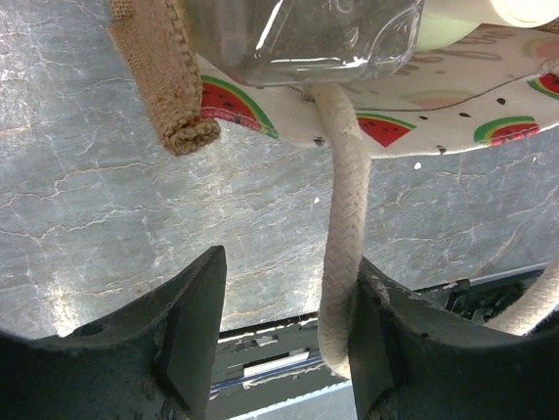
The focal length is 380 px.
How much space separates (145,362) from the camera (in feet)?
0.211

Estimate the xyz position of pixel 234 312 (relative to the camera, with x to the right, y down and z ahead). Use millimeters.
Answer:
(-39, 88, 328)

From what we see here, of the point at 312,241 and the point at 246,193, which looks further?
the point at 312,241

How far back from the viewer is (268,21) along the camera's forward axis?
2.60 inches

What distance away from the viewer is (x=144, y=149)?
23.1cm

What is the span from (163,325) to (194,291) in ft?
0.073

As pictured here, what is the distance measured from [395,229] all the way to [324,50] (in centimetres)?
30.4

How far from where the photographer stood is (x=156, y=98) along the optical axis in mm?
85

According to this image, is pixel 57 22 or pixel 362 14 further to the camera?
pixel 57 22

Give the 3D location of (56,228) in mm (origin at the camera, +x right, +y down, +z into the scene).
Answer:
(-137, 11, 234)

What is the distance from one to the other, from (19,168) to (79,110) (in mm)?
47

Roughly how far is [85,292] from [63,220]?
58mm

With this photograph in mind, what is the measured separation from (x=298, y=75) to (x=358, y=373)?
85mm

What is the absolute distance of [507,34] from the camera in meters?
0.179

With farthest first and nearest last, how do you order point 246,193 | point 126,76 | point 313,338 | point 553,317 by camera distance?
point 553,317
point 313,338
point 246,193
point 126,76

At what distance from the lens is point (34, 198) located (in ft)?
0.724

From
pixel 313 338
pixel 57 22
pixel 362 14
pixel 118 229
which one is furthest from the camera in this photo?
pixel 313 338

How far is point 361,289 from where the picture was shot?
10.5 cm

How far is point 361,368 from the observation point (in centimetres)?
10.6

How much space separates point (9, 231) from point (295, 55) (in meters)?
0.227

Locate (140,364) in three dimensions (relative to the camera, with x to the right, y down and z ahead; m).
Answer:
(-0.022, 0.025, 0.062)

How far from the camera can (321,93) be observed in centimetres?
10.5

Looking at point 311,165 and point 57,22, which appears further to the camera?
point 311,165
